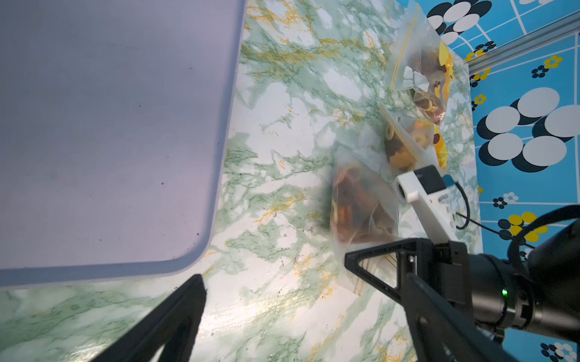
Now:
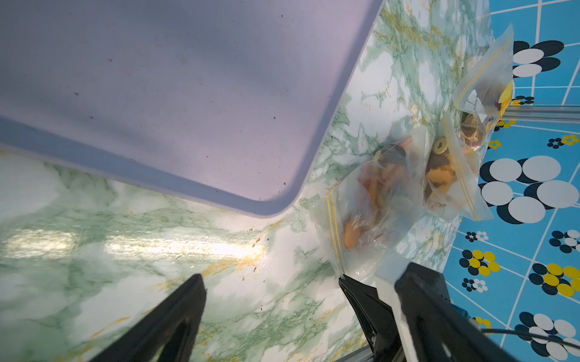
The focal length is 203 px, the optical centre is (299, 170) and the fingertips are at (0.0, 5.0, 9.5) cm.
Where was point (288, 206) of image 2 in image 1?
[205, 252]
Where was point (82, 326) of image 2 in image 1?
out of view
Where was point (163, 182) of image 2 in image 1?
[57, 276]
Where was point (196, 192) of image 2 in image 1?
[99, 274]
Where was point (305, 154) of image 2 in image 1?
[209, 200]
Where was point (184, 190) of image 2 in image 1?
[84, 276]
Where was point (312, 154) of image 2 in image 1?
[213, 198]
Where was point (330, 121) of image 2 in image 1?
[222, 163]
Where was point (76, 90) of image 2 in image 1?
out of view
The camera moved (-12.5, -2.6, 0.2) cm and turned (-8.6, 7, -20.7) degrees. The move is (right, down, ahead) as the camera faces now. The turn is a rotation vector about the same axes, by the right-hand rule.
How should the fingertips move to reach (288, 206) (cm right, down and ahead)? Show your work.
Match in image 1: (205, 252)
Lens distortion: small
Without the rotation = (205, 252) rotated by (8.6, -7, 20.7) degrees = (158, 180)
Disparity in x = 158 - 288 = -130 px
Pixels from centre = 158 - 299 = -141 px
Depth = (focal length × move right - pixels from centre × move ahead) / disparity = (203 × (-12.5) - (-141) × 0.2) / (-130) = (-2537.5 - (-28.2)) / (-130) = -2509.3 / (-130) = 19.3 cm
Right of the camera ≈ -1.1 cm
Down from the camera ≈ 3.2 cm
Offset = (right, down, depth) - fingertips = (-1.1, 3.2, 19.3) - (0.0, 5.0, 9.5) = (-1.1, -1.8, 9.8) cm
Would closing now pinch that exact spot? no
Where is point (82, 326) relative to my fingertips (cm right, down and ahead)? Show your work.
Match in image 1: out of view, so can't triangulate
Estimated depth ≈ 13.3 cm
Right of the camera ≈ -14.2 cm
Down from the camera ≈ 9.6 cm
Offset = (right, down, depth) - fingertips = (-14.2, 9.6, 13.3) - (0.0, 5.0, 9.5) = (-14.2, 4.6, 3.8) cm
Would closing now pinch that exact spot? no
